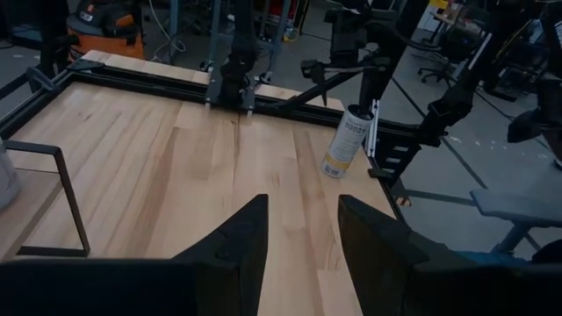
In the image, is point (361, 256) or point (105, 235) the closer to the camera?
point (361, 256)

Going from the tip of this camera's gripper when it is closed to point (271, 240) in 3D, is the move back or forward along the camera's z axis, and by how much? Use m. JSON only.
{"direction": "forward", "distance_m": 0.358}

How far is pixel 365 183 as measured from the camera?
25.70 inches

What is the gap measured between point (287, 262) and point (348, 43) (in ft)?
1.47

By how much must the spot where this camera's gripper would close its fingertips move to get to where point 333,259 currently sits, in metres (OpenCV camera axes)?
(0.073, 0.144, 0.361)

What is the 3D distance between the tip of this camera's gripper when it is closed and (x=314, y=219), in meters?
0.43

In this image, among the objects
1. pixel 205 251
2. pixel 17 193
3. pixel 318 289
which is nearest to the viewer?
pixel 205 251

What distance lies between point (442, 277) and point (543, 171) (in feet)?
13.09

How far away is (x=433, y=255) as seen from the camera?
0.06 meters

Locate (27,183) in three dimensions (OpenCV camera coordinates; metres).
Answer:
(-0.240, 0.022, 0.264)

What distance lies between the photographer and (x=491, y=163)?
279.0cm

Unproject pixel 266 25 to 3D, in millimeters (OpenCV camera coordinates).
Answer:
(-202, -1672, 3507)

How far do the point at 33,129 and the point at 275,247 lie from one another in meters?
0.49

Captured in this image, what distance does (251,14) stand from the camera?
0.62 m

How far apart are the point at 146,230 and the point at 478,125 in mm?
4096

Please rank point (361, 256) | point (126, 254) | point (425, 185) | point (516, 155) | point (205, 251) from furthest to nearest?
point (516, 155) > point (425, 185) > point (126, 254) > point (361, 256) > point (205, 251)

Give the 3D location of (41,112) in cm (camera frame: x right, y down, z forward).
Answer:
(-47.2, -9.4, 55.1)

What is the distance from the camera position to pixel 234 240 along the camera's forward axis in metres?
0.07

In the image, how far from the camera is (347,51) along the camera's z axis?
595mm

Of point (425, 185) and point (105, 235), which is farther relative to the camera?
point (425, 185)

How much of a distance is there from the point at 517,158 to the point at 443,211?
176.3cm

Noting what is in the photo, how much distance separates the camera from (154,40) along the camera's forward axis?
2897 millimetres

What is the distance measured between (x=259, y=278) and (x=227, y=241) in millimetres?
27

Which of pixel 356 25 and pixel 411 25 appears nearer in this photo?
pixel 356 25

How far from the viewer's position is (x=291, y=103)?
30.11 inches

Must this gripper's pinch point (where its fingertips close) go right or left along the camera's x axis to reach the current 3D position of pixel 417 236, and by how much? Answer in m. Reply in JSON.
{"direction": "right", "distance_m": 0.024}

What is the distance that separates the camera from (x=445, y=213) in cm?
201.8
